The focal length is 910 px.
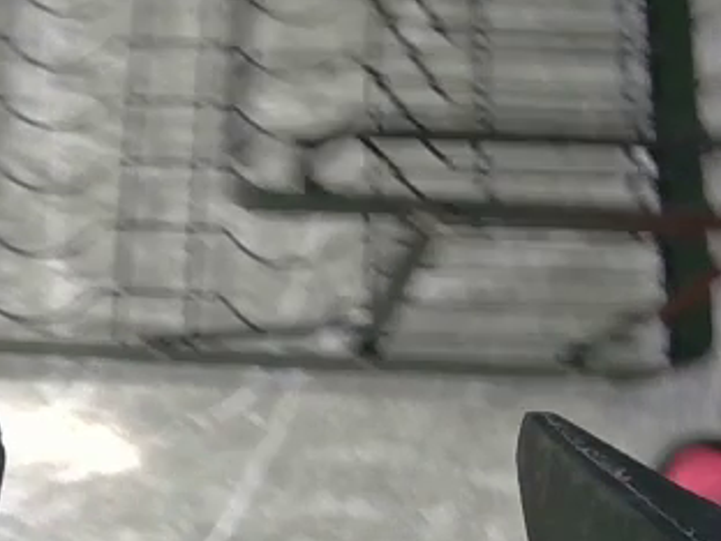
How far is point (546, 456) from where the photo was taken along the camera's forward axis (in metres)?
0.14

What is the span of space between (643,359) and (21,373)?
0.32 meters

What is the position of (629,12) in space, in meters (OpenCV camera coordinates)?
(0.154, -0.148, 0.543)

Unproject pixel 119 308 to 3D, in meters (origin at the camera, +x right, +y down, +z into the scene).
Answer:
(-0.127, 0.020, 0.470)

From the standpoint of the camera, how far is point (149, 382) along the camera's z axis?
0.46 meters

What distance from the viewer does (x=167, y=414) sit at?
456mm

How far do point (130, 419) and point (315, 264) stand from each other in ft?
0.41

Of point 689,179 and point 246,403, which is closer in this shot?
point 246,403

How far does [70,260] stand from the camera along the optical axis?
47.5 cm

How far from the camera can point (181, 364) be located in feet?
1.52

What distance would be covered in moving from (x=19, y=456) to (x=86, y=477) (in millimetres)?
36

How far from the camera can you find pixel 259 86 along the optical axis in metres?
0.51

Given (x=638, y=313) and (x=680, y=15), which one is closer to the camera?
(x=638, y=313)

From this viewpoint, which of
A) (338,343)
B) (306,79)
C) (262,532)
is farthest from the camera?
(306,79)

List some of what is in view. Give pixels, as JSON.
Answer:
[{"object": "black wire dish rack", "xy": [292, 93]}]

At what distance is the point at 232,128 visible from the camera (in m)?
0.50

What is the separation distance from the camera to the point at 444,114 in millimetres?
517

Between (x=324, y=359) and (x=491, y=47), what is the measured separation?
0.20m
